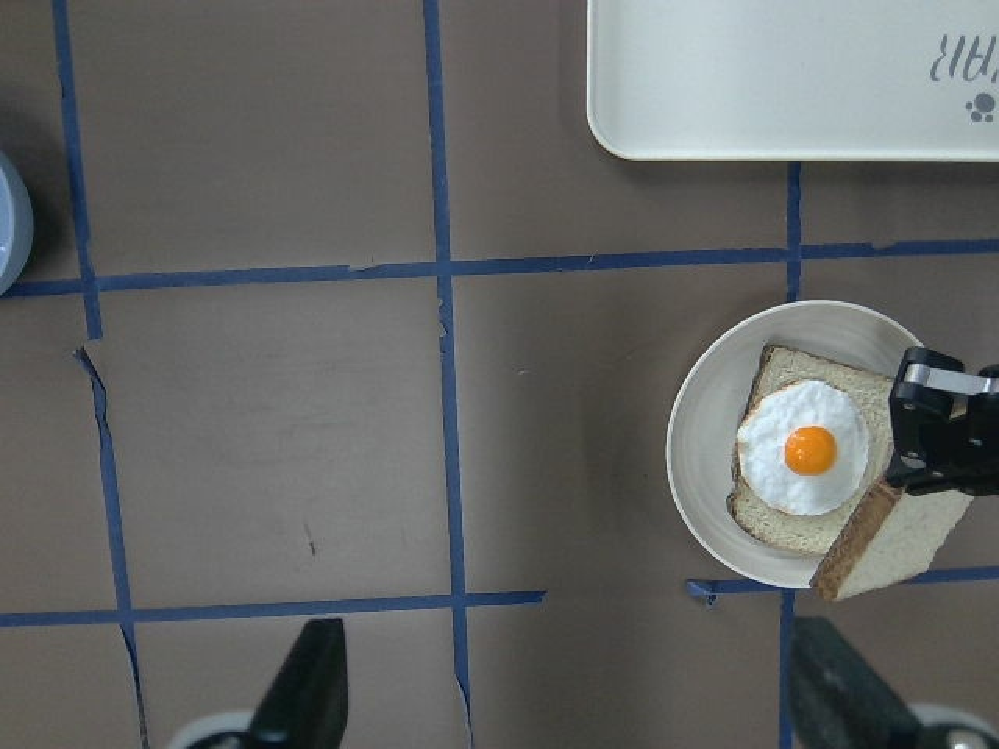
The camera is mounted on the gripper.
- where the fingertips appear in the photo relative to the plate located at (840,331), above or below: Below.
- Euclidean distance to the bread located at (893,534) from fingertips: 31 centimeters.
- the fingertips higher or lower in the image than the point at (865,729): Higher.
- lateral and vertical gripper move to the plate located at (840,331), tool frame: Right by 22 centimeters, then up by 5 centimeters.
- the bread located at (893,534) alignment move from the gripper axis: Right by 20 centimeters, then down by 5 centimeters.
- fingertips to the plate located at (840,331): 40 centimeters.
